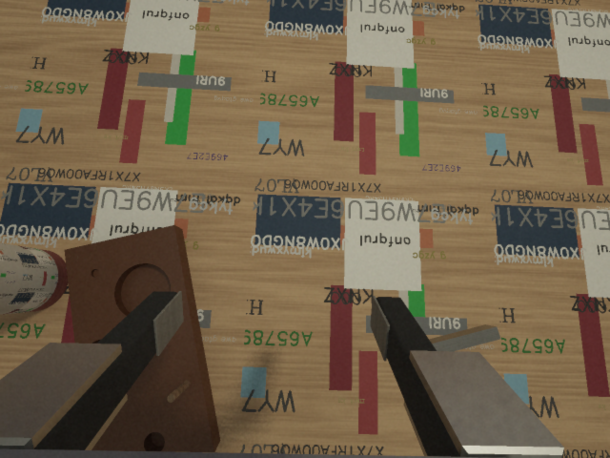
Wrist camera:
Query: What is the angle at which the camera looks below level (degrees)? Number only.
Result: 79
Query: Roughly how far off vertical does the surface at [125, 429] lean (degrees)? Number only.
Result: 90
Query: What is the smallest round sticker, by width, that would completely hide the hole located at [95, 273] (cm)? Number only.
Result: 0.8
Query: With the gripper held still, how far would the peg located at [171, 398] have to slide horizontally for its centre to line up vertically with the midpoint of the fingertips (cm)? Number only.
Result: 11.5
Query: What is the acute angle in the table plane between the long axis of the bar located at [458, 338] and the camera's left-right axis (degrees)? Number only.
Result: 13
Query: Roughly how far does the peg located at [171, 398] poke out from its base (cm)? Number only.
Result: 3.8
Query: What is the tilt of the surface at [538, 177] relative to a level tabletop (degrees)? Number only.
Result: 0
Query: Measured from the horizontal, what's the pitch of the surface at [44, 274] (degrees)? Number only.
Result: 90
